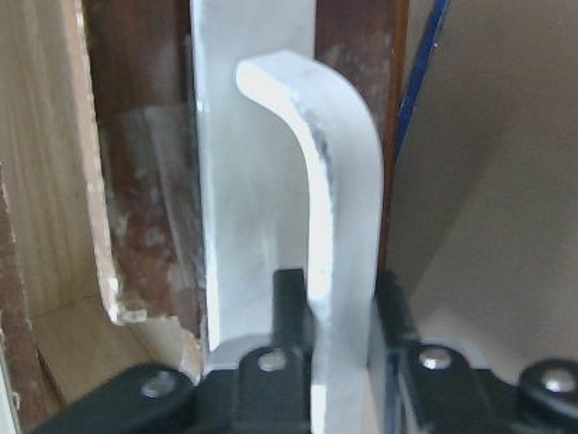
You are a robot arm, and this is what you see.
How do I reposition the tool tip sideways and up or down so it's aimed at the handle @ (307, 159)?
(A) 0.007 m to the left, then 0.042 m down
(B) 0.007 m to the left, then 0.042 m up
B
